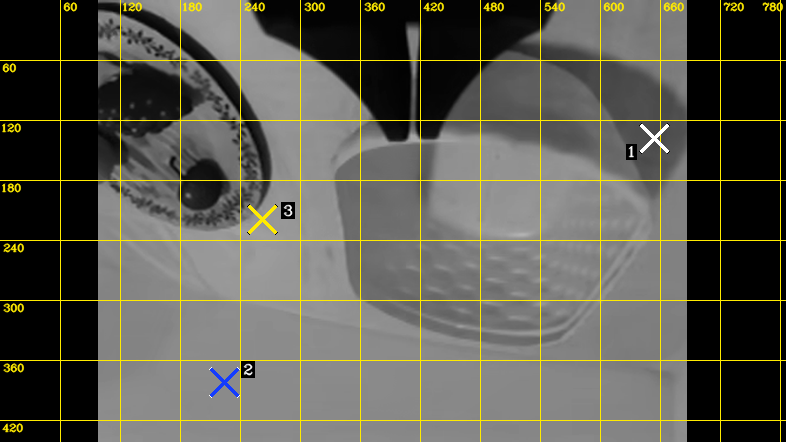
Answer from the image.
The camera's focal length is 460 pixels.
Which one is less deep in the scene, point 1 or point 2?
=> point 1
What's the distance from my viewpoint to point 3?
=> 21.3 inches
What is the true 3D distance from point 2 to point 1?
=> 27.3 inches
